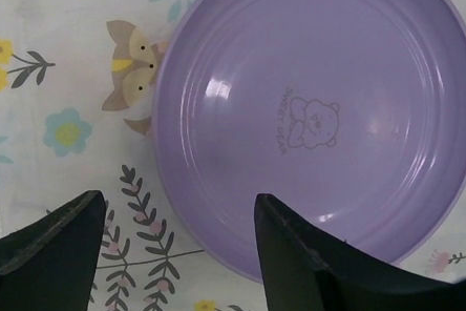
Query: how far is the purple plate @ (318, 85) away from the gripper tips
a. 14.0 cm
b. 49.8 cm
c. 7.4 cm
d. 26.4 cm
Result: a
